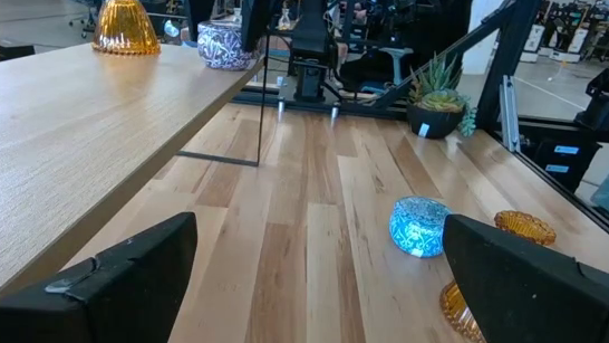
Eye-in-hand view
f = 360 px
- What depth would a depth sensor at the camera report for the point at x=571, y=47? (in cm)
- around 389.8 cm
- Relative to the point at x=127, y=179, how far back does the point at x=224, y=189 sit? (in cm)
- around 28.0 cm
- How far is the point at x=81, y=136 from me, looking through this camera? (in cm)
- around 18.9 cm
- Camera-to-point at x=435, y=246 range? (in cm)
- around 35.5 cm
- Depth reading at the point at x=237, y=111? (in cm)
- around 70.4 cm
